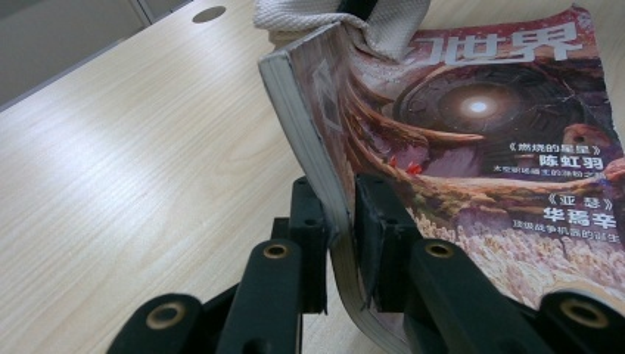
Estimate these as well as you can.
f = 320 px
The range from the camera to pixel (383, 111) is 219 millimetres.
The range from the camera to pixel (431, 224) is 156 millimetres.
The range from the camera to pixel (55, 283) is 191 millimetres.
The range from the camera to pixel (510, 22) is 276 millimetres.
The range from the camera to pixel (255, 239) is 182 millimetres.
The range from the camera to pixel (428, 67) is 247 millimetres.
